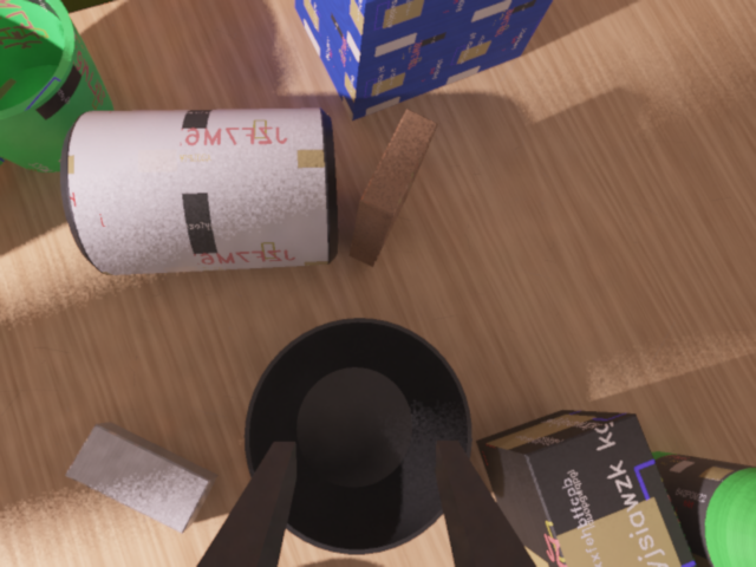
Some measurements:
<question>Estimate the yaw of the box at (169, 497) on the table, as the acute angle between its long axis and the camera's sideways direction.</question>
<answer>Roughly 26°</answer>
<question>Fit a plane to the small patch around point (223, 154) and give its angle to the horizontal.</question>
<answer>Roughly 2°</answer>
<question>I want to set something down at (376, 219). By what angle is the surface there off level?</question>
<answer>Roughly 90°</answer>
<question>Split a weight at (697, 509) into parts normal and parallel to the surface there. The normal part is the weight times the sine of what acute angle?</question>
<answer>Roughly 0°</answer>
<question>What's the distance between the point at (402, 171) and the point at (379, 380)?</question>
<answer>Roughly 11.0 cm</answer>
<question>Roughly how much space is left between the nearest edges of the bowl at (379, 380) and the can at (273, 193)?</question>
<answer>Roughly 2.9 cm</answer>
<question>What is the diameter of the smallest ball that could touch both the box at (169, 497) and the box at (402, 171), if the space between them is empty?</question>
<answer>Roughly 12.9 cm</answer>
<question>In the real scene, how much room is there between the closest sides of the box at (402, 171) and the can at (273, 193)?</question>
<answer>Roughly 0.8 cm</answer>
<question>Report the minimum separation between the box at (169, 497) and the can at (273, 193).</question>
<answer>Roughly 6.8 cm</answer>
